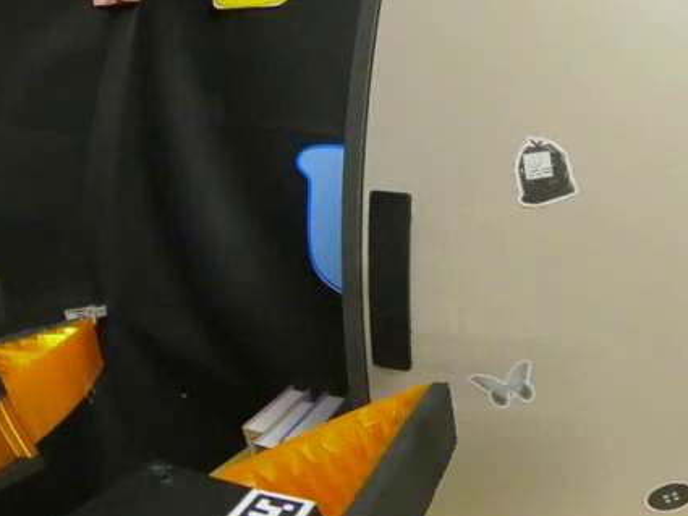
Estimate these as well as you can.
| depth to the spot at (x=687, y=173) (mm) | 265 |
| spatial distance the spot at (x=402, y=68) to the spot at (x=242, y=25) (mm) | 712 |
| Euclidean the spot at (x=687, y=173)–the spot at (x=348, y=279) (mm) | 257 |
